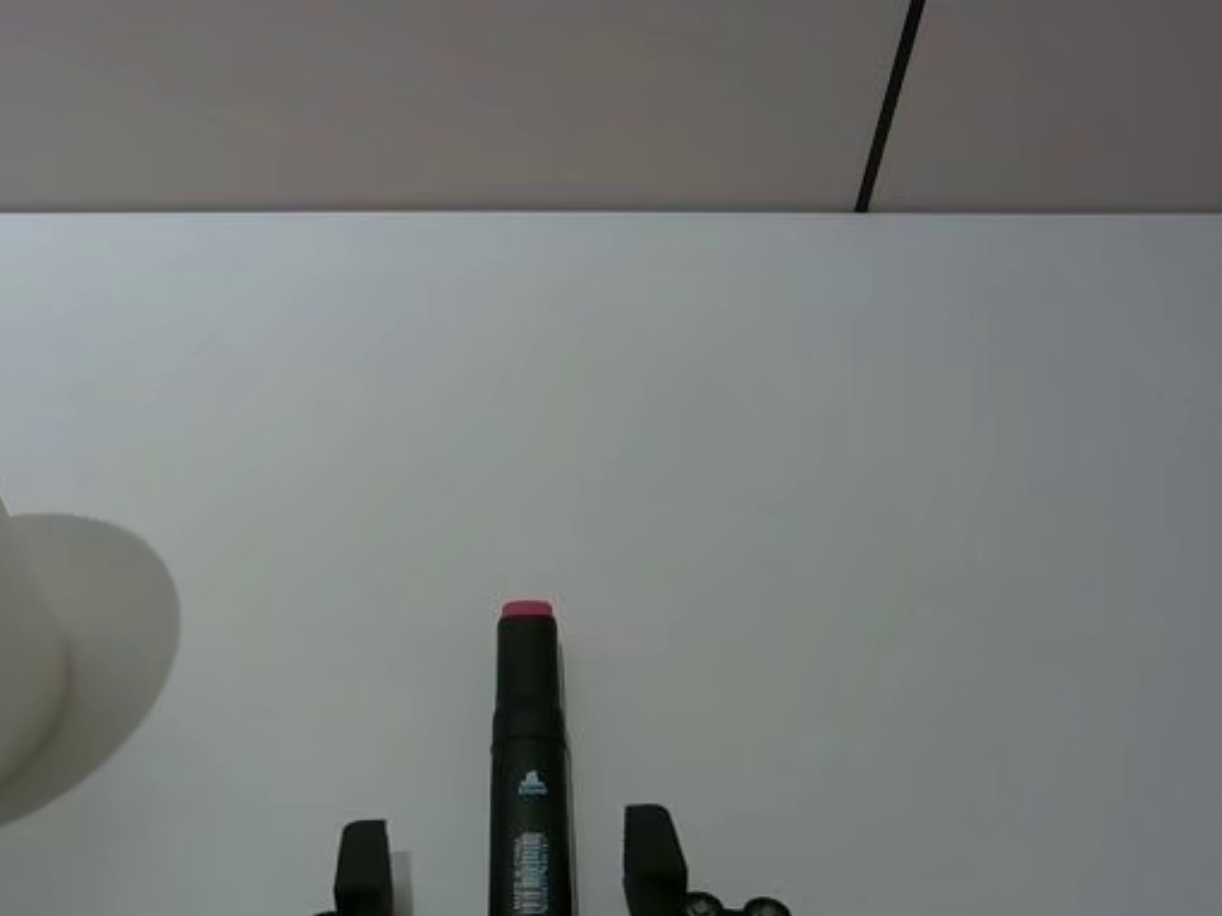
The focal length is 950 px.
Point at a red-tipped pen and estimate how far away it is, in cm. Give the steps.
Pixel: (527, 804)
Opposite edges: (491, 821), (570, 821)
Apparent size = 570 - 491 = 79 px
True size ≈ 1.5 cm
Depth = focal length × true size / apparent size = 950 × 1.5 / 79 = 18.0 cm
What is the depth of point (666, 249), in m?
0.32
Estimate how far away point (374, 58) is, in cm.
31.1
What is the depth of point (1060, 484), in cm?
24.4
